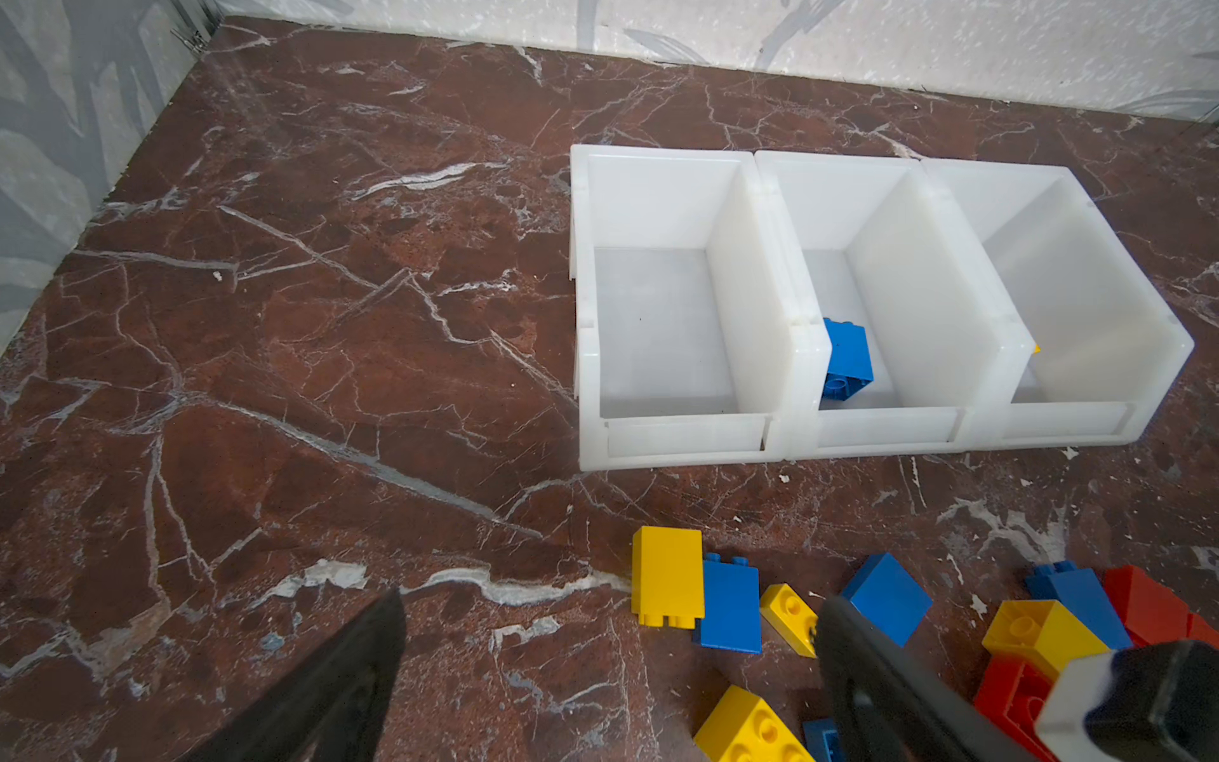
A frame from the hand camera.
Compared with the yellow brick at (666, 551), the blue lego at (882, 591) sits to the right in the photo.
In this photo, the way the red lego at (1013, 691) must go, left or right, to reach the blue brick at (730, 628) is left.
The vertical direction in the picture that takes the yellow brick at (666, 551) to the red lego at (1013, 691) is down.
